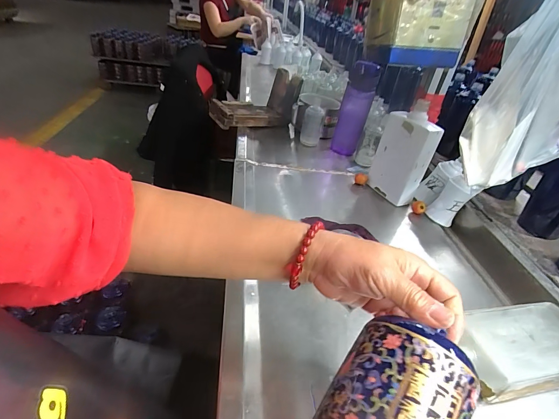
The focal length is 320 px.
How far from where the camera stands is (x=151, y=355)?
403mm

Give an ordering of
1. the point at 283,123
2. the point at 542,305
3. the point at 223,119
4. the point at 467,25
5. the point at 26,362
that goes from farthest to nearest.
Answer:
1. the point at 283,123
2. the point at 223,119
3. the point at 467,25
4. the point at 542,305
5. the point at 26,362

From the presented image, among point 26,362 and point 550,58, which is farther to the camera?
point 550,58

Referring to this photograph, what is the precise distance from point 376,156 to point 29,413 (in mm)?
675

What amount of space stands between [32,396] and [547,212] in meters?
0.789

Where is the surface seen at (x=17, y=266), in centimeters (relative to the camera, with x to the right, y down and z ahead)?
(-17.6, 3.9, 21.4)

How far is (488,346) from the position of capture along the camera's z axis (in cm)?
36.3

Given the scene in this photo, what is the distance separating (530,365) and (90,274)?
1.511 feet

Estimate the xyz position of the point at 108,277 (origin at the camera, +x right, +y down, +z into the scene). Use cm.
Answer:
(-15.7, 6.3, 29.0)

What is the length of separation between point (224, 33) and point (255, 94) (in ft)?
4.610

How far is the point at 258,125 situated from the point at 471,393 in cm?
84.3

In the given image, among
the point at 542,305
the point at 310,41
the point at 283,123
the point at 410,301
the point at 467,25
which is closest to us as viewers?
the point at 410,301

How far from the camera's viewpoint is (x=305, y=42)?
2365mm

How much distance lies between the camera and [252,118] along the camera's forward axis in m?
0.913

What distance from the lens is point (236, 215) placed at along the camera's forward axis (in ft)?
0.974

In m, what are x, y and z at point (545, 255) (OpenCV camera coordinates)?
(0.477, 0.083, 0.569)

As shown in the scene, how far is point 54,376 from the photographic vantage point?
0.189 metres

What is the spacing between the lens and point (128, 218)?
0.919 ft

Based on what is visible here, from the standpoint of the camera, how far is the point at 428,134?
611mm

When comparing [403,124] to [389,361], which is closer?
[389,361]

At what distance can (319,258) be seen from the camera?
27.2 centimetres

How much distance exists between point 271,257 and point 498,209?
62.2 centimetres

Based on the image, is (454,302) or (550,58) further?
(550,58)
